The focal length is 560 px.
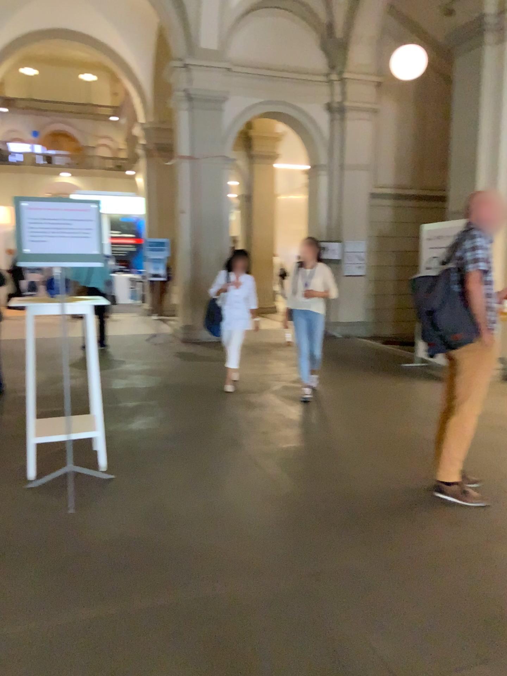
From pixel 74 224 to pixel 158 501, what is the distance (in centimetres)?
173

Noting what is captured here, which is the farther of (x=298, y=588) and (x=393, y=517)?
(x=393, y=517)

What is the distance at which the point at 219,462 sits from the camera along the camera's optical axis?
4.02m

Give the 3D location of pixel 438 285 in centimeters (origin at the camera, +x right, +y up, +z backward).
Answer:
(105, 29, -319)

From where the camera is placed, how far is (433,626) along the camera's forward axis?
2.25 meters

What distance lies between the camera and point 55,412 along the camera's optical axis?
451cm

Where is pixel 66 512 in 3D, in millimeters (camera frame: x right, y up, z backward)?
(-1088, -1017, -3227)

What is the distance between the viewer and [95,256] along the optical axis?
11.1 ft

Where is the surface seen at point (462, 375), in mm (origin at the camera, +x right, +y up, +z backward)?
(1246, -234, -3357)

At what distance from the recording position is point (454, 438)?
344cm

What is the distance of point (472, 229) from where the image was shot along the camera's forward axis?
337 centimetres

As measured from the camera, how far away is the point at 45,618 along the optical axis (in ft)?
7.50

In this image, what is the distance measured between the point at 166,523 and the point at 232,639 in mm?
1021

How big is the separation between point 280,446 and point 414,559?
5.70ft

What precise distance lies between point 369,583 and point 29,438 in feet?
7.58

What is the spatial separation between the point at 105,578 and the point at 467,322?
2.34 m

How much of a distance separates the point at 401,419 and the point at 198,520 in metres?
2.49

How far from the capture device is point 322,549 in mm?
2830

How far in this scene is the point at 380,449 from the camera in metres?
4.28
